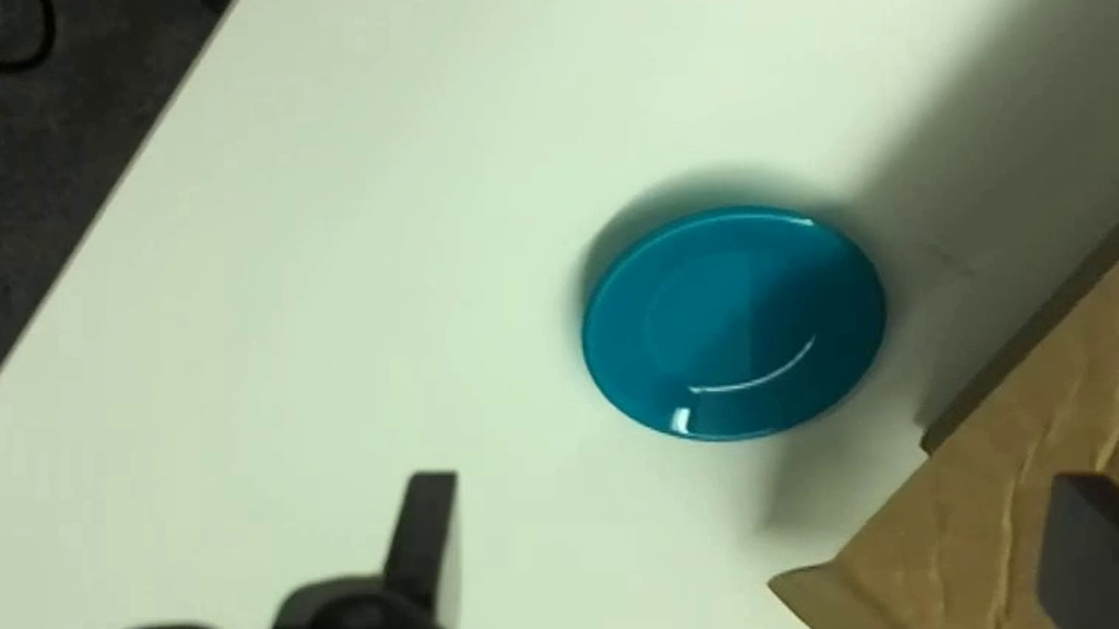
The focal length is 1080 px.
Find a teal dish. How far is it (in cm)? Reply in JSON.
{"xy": [737, 325], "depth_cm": 36.9}
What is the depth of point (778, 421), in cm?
38.7
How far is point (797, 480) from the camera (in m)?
0.42
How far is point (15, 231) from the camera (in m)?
1.42
